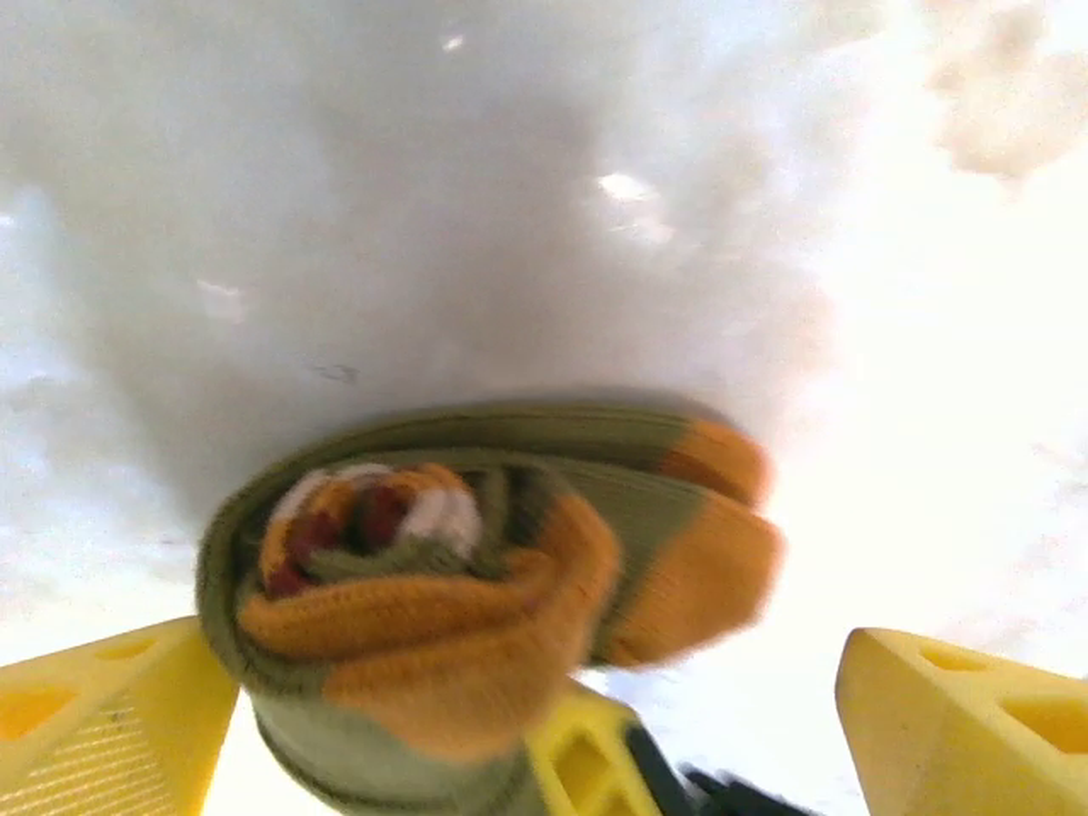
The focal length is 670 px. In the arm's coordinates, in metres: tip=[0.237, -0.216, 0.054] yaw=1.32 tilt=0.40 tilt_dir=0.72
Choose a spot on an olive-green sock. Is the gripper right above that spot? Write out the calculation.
Olive-green sock: pixel (476, 578)
Where the gripper would land: (536, 652)
Error right in the image ≈ -0.006 m
Error up in the image ≈ 0.007 m
Image right, in the arm's axes = (cos(yaw), sin(yaw)) = (cos(1.32), sin(1.32)) = (0.248, 0.969)
Image up, in the arm's axes = (-sin(yaw), cos(yaw)) = (-0.969, 0.248)
Move = error right × image right + error up × image up = -0.006 × (0.248, 0.969) + 0.007 × (-0.969, 0.248) = (-0.008, -0.004) m
New position = tip + move = (0.237, -0.216) + (-0.008, -0.004) = (0.229, -0.220) m
Length of the move = √((-0.008)² + (-0.004)²) = 0.009 m
Lined up (within 0.02 m)? 0.009 < 0.02, so yes
